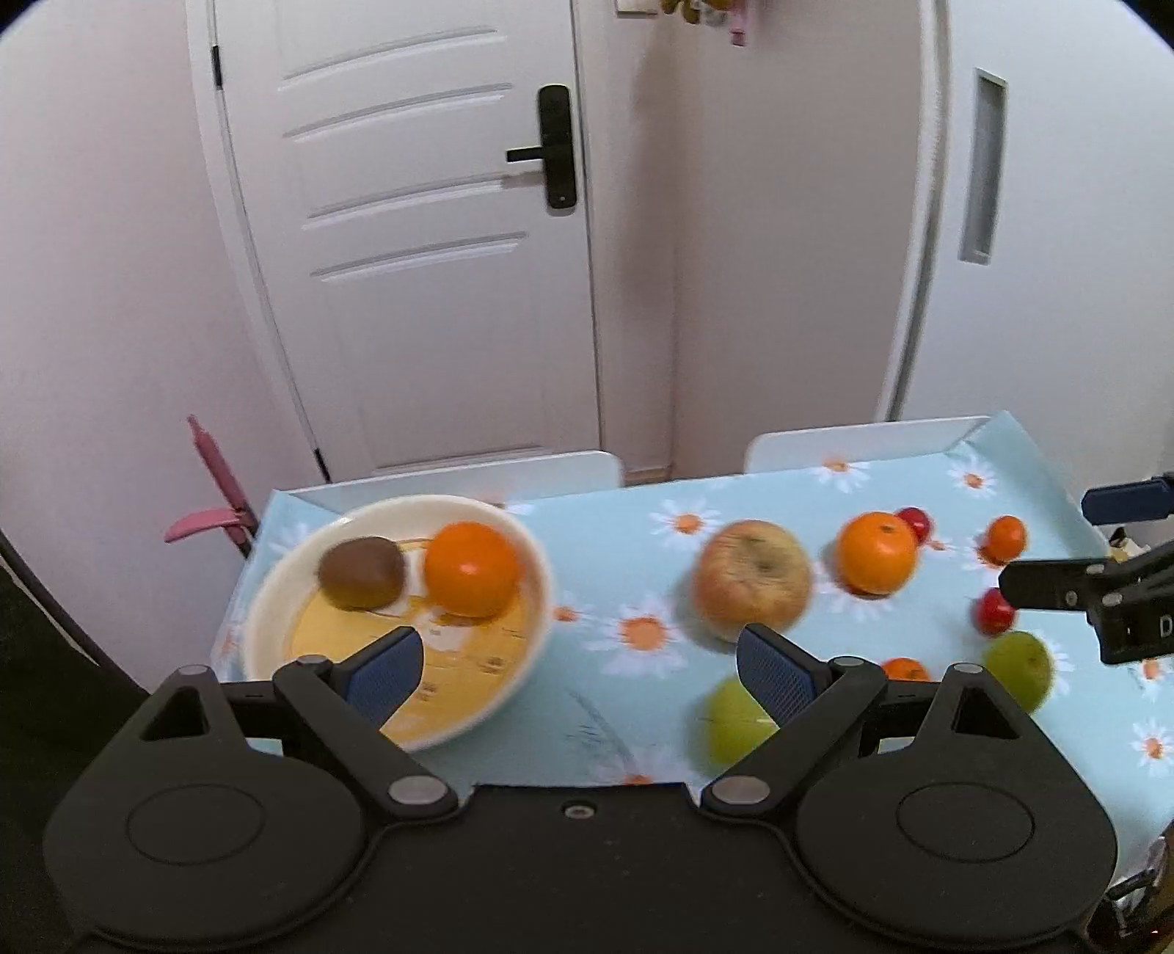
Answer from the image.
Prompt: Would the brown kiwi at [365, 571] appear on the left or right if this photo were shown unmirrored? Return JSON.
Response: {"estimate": "left"}

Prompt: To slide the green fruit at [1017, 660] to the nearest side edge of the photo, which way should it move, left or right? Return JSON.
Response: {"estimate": "right"}

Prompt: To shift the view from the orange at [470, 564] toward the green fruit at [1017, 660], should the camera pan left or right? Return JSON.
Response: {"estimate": "right"}

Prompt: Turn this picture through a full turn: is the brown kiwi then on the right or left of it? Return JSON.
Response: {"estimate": "left"}

